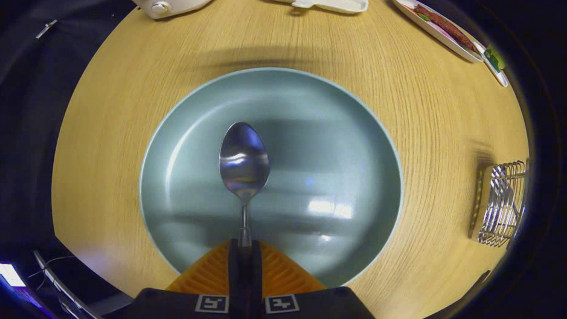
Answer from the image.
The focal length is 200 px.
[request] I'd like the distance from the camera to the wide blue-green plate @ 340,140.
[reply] 152 mm
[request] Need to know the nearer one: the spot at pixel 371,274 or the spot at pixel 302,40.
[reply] the spot at pixel 371,274
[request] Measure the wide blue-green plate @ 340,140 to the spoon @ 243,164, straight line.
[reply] 78 mm
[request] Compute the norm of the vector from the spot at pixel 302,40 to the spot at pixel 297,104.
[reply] 104 mm
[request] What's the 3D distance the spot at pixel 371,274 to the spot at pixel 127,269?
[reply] 282 mm
